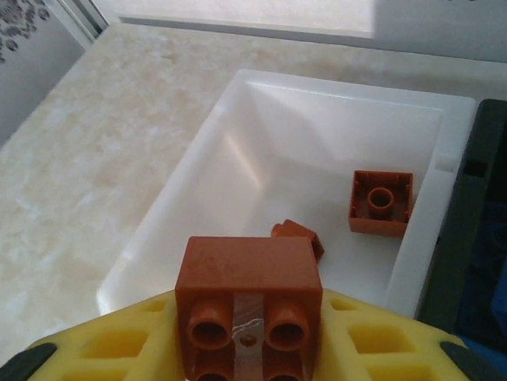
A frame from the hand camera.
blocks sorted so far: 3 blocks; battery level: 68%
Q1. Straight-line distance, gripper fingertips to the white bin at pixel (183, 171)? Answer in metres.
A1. approx. 0.096 metres

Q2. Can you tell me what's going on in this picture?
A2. Yellow gripper fingers hold a reddish-brown toy block above a white tray with more blocks of that colour in it, on a pale mottled surface beside a dark container.

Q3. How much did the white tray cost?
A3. I can't tell the tray's price from the photo.

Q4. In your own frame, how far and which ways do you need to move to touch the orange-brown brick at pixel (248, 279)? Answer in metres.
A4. right: 0.000 metres / up: 0.019 metres / back: 0.010 metres

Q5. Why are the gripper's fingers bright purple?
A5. They aren't purple; the gripper's fingers are yellow with dark tips.

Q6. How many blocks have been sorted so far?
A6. 3 blocks

